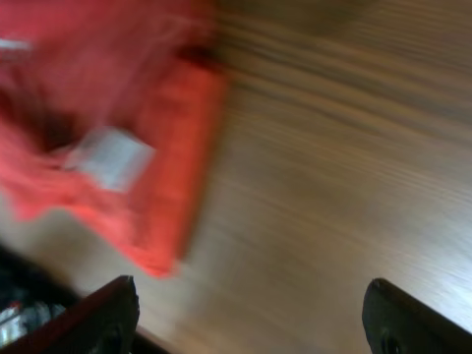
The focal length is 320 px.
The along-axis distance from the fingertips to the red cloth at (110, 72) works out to 13.3 cm.
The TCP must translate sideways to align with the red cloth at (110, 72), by 8.8 cm to the left.
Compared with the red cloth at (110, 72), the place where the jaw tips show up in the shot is lower.
